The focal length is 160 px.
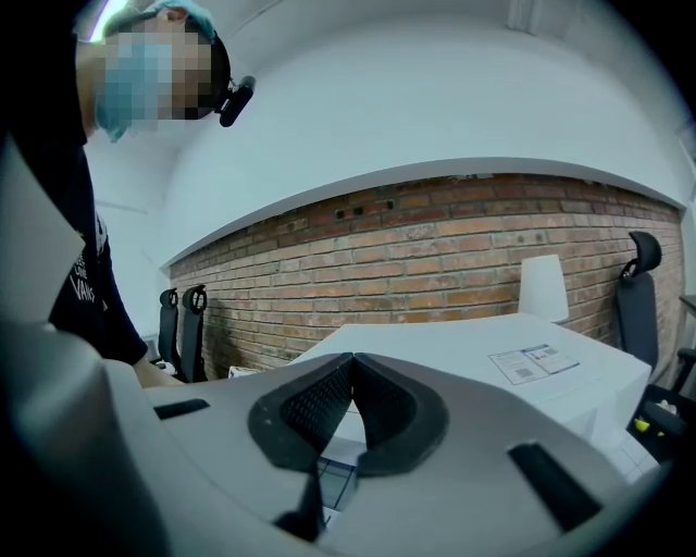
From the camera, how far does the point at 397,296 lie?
554 mm

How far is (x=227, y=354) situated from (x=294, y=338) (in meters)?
0.698

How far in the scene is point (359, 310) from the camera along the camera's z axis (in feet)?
1.964

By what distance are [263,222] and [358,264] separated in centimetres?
56.2

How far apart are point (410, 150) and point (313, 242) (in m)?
0.484

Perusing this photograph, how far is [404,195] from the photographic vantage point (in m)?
0.547

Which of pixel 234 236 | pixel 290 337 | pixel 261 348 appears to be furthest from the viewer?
pixel 234 236

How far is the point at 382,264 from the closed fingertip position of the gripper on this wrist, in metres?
0.488

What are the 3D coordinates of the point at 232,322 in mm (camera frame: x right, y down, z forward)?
(-756, 311, 880)

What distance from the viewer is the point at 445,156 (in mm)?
371

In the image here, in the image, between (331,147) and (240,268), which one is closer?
(331,147)

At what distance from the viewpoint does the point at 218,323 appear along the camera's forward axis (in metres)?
0.952

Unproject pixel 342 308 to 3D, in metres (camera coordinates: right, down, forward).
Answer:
(-0.038, 0.135, 0.622)

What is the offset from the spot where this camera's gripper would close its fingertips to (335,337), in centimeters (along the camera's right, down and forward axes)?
(-2.8, 8.4, 22.7)

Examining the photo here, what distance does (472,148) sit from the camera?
34.2cm

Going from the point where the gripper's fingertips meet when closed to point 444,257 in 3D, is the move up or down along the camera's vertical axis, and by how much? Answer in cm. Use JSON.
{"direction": "up", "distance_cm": 10.6}

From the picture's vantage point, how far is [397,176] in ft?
1.554

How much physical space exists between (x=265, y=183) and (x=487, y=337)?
83.4cm

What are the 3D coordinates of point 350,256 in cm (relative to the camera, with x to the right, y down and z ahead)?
(-0.5, -6.5, 61.3)

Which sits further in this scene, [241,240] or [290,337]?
[241,240]

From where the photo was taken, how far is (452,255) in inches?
19.44

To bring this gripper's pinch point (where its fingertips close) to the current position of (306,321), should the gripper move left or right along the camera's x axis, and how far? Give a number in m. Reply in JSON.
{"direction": "left", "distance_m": 0.190}

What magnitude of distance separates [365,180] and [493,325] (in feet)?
1.689

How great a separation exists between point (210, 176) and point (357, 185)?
1041 mm

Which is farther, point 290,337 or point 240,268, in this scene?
point 240,268

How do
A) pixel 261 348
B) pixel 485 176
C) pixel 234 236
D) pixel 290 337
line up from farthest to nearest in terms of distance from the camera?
pixel 234 236 > pixel 261 348 > pixel 290 337 > pixel 485 176

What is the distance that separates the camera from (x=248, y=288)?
2.668ft
